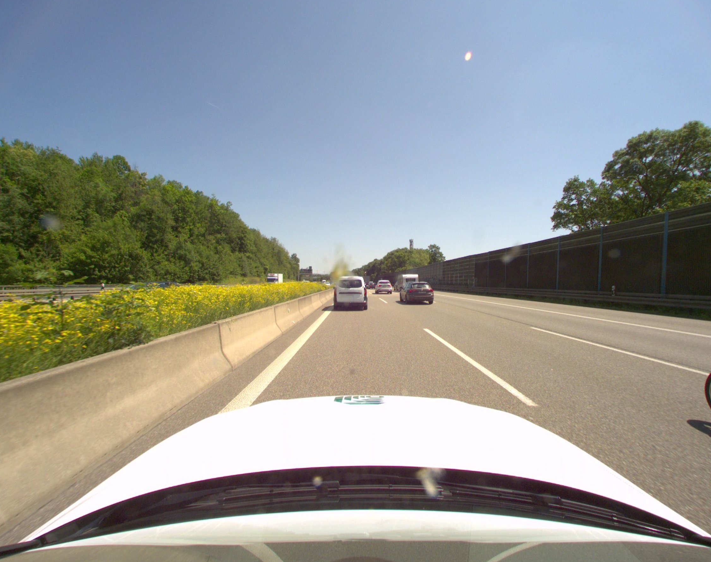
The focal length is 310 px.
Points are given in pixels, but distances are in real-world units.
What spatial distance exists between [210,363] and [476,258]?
38.9 metres

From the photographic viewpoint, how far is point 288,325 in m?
9.68

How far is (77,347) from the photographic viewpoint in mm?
2981

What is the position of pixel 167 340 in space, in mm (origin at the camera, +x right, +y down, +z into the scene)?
(-2335, 729, 3818)

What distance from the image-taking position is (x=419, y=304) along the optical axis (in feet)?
65.1

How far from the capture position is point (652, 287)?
1612 centimetres

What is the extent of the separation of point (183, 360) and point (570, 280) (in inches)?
1000

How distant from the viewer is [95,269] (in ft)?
118

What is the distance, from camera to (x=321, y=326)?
10.4 metres

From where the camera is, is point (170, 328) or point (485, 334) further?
point (485, 334)

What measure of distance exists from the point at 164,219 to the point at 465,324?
59.7 metres

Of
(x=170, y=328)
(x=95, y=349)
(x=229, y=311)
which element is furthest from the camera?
(x=229, y=311)

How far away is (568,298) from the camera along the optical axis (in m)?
21.8

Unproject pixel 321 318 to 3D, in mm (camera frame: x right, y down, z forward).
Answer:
(-1429, 1534, 12874)

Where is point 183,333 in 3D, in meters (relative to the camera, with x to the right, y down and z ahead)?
(-2.43, 0.73, 4.34)

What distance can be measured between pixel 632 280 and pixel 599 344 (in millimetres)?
14100

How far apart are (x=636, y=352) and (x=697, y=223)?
13.2 metres

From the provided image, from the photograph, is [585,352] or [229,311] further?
[585,352]

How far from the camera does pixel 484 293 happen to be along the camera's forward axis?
3481cm

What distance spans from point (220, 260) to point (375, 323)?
61569 millimetres

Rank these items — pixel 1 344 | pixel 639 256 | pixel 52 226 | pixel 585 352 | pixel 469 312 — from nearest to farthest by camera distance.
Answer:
pixel 1 344 → pixel 585 352 → pixel 469 312 → pixel 639 256 → pixel 52 226

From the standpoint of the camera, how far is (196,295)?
6168 millimetres
